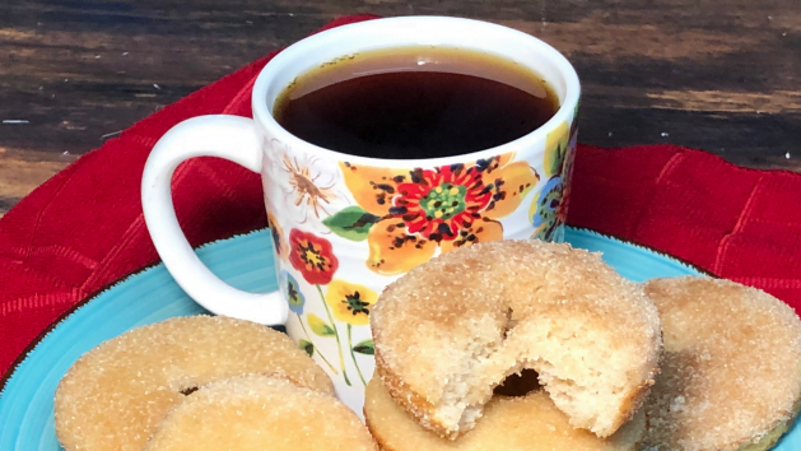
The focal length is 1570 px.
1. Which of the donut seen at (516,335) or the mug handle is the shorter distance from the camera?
The donut.
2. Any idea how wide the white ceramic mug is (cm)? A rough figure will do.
Approximately 10 centimetres.
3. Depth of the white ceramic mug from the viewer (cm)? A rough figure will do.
Approximately 42 centimetres.
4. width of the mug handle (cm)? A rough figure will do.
Approximately 4 centimetres.
